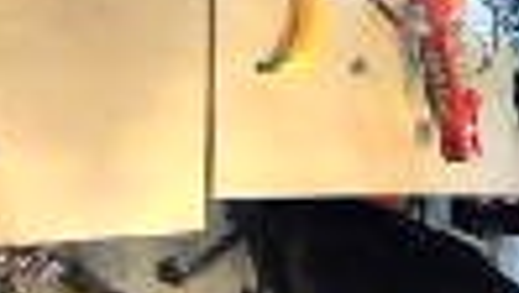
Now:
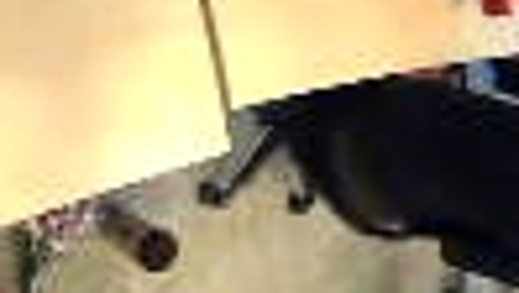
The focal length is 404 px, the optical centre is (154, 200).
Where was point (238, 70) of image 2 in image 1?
[224, 168]
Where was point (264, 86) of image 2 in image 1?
[244, 184]
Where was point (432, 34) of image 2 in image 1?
[395, 168]
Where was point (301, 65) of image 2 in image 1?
[278, 174]
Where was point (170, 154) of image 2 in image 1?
[161, 217]
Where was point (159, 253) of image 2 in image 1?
out of view
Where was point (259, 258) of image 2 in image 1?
out of view
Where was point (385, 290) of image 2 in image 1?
out of view
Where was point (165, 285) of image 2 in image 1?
out of view
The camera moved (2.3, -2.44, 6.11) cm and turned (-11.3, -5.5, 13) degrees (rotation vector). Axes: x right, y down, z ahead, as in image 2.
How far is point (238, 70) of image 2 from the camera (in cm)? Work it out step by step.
In image 1: (224, 168)
Lens distortion: too large to triangulate
Estimated depth ≈ 32.9 cm
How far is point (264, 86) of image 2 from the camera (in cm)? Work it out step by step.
In image 1: (244, 184)
Lens distortion: too large to triangulate
Estimated depth ≈ 34.3 cm
